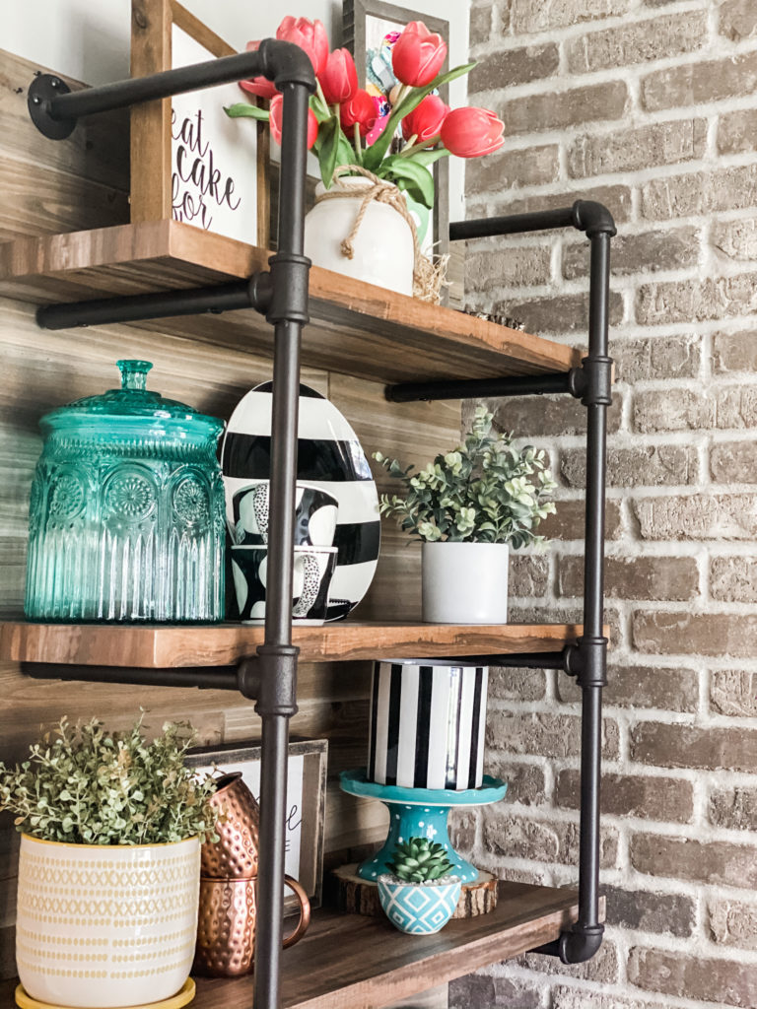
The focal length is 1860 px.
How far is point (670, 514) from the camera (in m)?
2.141
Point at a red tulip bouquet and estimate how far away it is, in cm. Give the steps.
Location: (364, 119)
Endpoints: (244, 81), (501, 145)
Apparent size = sqrt((501 - 244)^2 + (145 - 81)^2) = 265 px
Physical size ≈ 26.5 cm
Depth = focal length * physical size / apparent size = 1860 * 26.5 / 265 = 186.0 cm
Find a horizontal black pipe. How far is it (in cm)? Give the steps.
Location: (189, 79)
Endpoints: (47, 107), (306, 56)
Apparent size = sqrt((306 - 47)^2 + (107 - 56)^2) = 264 px
Physical size ≈ 22.6 cm
Depth = focal length * physical size / apparent size = 1860 * 22.6 / 264 = 159.2 cm
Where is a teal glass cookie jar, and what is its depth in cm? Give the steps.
Location: (127, 509)
Endpoints: (117, 621), (137, 363)
Apparent size = sqrt((137 - 117)^2 + (621 - 363)^2) = 259 px
Physical size ≈ 23.1 cm
Depth = focal length * physical size / apparent size = 1860 * 23.1 / 259 = 165.9 cm
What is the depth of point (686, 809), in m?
2.108
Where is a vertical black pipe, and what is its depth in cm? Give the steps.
Location: (593, 594)
Endpoints: (588, 927), (603, 232)
Apparent size = sqrt((603 - 588)^2 + (927 - 232)^2) = 695 px
Physical size ≈ 77.2 cm
Depth = focal length * physical size / apparent size = 1860 * 77.2 / 695 = 206.6 cm
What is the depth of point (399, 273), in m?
1.840
